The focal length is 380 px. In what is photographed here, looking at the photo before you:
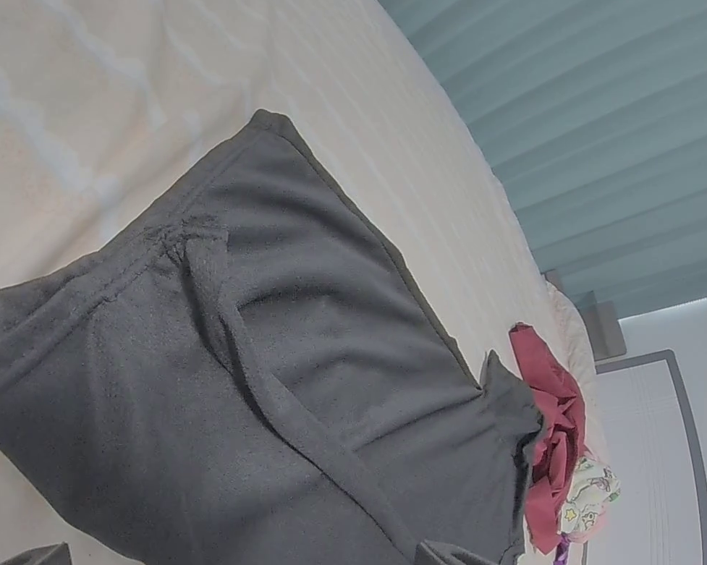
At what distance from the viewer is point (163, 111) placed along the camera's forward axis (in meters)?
0.200

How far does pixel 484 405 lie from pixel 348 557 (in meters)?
0.294

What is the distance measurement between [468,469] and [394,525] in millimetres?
161

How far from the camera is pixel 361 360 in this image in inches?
10.13

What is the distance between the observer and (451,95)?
1.491 m

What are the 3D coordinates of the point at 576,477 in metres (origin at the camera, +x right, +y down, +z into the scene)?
(0.450, 0.338, 0.642)

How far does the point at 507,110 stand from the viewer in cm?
146.4

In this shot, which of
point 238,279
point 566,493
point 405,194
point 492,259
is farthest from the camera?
point 492,259

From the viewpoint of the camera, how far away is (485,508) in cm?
37.9

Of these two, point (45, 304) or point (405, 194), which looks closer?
point (45, 304)

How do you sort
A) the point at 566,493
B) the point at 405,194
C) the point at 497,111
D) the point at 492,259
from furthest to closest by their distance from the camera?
the point at 497,111
the point at 492,259
the point at 566,493
the point at 405,194

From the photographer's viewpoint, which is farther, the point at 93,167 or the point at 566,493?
the point at 566,493

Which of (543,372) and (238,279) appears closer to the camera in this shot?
(238,279)

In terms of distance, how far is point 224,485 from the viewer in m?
0.138

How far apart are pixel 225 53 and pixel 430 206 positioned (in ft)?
1.099

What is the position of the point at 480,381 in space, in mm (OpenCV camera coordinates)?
(165, 118, 475)

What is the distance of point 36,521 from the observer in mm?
78

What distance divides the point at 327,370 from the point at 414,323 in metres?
0.140

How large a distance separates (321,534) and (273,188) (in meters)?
0.210

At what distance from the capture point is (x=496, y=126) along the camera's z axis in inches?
59.66

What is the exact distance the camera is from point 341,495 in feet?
0.648

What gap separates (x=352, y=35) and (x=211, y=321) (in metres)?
0.640

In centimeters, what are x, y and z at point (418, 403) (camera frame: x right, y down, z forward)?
(5.6, 9.5, 30.2)
